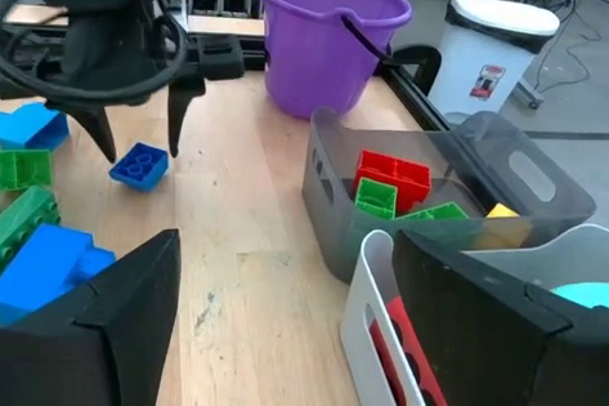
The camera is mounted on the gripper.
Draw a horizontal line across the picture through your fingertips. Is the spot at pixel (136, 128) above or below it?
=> In the picture, the spot at pixel (136, 128) is above the fingertips.
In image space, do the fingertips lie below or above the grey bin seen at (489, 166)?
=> In the shot, the fingertips are below the grey bin seen at (489, 166).
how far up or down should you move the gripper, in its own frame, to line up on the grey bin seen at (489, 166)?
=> The gripper should go 7.5cm down.
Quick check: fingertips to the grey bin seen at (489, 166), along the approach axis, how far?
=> Still 28.0cm.
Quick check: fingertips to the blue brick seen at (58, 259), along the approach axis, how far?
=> Still 13.5cm.
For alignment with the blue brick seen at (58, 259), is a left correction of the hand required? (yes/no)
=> Yes
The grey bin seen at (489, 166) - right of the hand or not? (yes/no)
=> Yes
